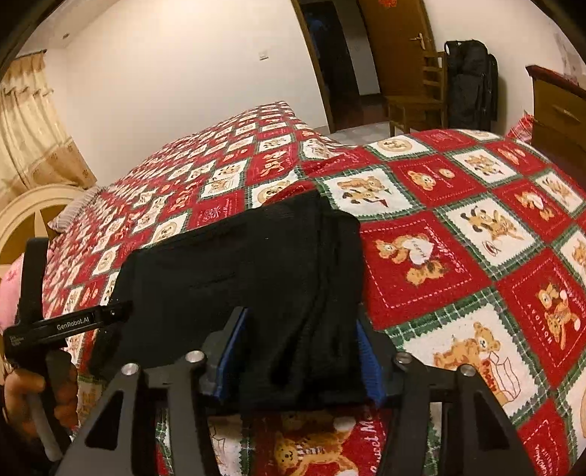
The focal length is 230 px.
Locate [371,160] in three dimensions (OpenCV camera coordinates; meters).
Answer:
(0.102, -0.103, 0.277)

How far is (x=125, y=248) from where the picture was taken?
13.95 inches

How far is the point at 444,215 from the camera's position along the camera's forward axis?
18.1cm

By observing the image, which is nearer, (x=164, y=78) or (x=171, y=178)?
(x=171, y=178)

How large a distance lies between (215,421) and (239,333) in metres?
0.093

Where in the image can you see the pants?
[257,264]

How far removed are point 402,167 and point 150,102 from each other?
2.485 meters

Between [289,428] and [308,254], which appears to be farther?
[308,254]

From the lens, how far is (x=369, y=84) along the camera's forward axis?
3294 mm

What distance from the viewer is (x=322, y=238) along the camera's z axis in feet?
0.487

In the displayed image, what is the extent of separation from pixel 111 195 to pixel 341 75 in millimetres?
3705

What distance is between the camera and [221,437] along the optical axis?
0.342 ft

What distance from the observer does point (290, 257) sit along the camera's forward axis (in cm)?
14.4

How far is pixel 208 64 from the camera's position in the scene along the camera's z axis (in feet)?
5.429

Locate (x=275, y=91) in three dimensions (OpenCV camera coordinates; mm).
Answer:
(-175, -1470, 1973)

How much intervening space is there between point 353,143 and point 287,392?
2.217 metres

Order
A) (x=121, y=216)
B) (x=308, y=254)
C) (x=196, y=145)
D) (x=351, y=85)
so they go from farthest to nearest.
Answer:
(x=351, y=85) → (x=196, y=145) → (x=121, y=216) → (x=308, y=254)

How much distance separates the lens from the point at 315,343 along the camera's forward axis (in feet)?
0.338
